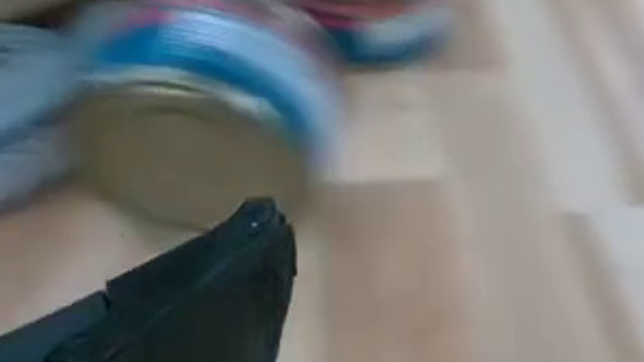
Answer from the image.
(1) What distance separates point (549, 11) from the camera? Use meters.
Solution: Looks like 0.370 meters.
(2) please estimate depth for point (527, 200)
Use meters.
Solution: Close to 0.266 meters.
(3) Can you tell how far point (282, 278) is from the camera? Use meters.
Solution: 0.104 meters.
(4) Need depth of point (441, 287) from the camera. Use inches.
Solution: Maybe 9.5 inches.
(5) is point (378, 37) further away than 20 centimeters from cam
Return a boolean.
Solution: true
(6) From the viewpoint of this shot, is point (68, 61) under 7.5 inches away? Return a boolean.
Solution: false
